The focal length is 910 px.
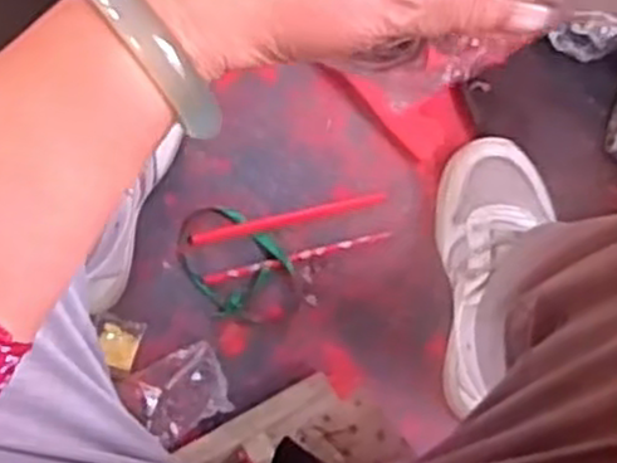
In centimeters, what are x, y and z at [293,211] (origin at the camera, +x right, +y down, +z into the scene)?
(-1.5, -1.8, 83.6)

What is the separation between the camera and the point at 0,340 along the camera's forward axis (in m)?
0.309

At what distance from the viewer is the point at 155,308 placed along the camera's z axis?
2.725ft

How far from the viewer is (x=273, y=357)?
33.08 inches

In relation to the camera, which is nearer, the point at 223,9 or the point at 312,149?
the point at 223,9

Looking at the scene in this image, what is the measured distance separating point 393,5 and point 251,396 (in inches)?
23.28

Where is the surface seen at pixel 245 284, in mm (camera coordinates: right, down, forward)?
(-58, 49, 830)

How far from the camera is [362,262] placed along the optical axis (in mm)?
838

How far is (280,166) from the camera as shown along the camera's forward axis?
838 millimetres

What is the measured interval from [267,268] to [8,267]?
0.540 metres

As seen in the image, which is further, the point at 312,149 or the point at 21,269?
the point at 312,149

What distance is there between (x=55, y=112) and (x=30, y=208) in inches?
1.28

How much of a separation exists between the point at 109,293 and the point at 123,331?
44 mm

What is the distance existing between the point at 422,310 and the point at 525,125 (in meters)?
0.186

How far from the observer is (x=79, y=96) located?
0.288 m

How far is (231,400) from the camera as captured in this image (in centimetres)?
84.0

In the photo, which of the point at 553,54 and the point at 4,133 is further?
the point at 553,54

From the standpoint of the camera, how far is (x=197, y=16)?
29.0 cm

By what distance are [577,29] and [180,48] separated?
0.610 m

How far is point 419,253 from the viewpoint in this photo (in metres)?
0.835

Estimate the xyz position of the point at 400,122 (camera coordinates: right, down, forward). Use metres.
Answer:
(0.080, -0.097, 0.842)
